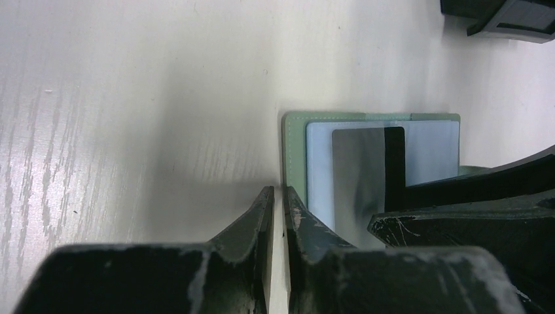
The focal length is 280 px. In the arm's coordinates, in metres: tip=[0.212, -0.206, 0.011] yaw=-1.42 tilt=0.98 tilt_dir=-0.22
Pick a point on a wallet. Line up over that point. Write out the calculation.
Wallet: pixel (294, 147)
Spot straight below the gripper: (274, 192)
Offset right in the image ~ 0.012 m
Offset up in the image ~ 0.025 m
Image right, in the arm's axes = (cos(yaw), sin(yaw)) = (cos(-1.42), sin(-1.42)) = (0.150, -0.989)
Image up, in the arm's axes = (-sin(yaw), cos(yaw)) = (0.989, 0.150)
Move = offset right * image right + offset up * image up = 0.012 * (0.150, -0.989) + 0.025 * (0.989, 0.150) = (0.027, -0.008) m
Target = tip + move = (0.212, -0.206) + (0.027, -0.008) = (0.239, -0.214) m
Distance to move = sqrt(0.027**2 + (-0.008)**2) = 0.028 m
Lined up to begin with (within 0.02 m)? 0.028 >= 0.02, so no
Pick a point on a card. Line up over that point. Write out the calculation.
Card: pixel (358, 173)
Spot straight below the gripper: (274, 192)
Offset right in the image ~ 0.055 m
Offset up in the image ~ 0.009 m
Image right, in the arm's axes = (cos(yaw), sin(yaw)) = (cos(-1.42), sin(-1.42)) = (0.150, -0.989)
Image up, in the arm's axes = (-sin(yaw), cos(yaw)) = (0.989, 0.150)
Move = offset right * image right + offset up * image up = 0.055 * (0.150, -0.989) + 0.009 * (0.989, 0.150) = (0.017, -0.053) m
Target = tip + move = (0.212, -0.206) + (0.017, -0.053) = (0.229, -0.259) m
Distance to move = sqrt(0.017**2 + (-0.053)**2) = 0.056 m
Lined up to begin with (within 0.02 m)? 0.056 >= 0.02, so no
